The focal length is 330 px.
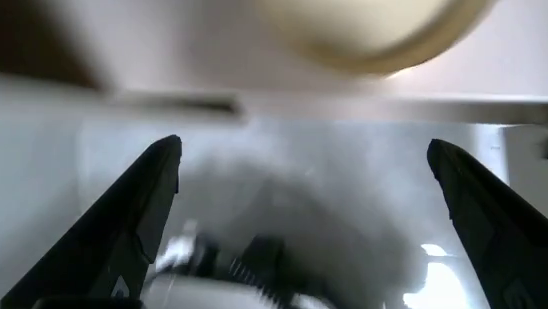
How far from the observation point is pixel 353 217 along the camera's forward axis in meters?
0.64

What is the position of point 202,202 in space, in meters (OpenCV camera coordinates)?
(-0.149, 0.101, 0.693)

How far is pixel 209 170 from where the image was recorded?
0.68m

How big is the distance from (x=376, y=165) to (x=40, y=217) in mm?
649

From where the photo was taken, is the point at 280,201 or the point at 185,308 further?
the point at 280,201

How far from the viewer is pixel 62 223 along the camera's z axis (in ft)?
2.27

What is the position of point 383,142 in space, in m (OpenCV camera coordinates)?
(0.202, -0.022, 0.595)

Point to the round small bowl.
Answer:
[374, 16]

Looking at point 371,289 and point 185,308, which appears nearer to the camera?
point 185,308

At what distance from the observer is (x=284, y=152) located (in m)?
0.65

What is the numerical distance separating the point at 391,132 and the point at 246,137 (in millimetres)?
278

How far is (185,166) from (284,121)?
0.755ft

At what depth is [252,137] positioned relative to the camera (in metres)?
0.66

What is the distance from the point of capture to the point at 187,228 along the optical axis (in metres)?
0.71

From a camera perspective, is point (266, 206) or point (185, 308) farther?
point (266, 206)

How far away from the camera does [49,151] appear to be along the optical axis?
64.1 cm

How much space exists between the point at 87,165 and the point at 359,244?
0.61 meters

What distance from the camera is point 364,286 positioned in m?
0.66
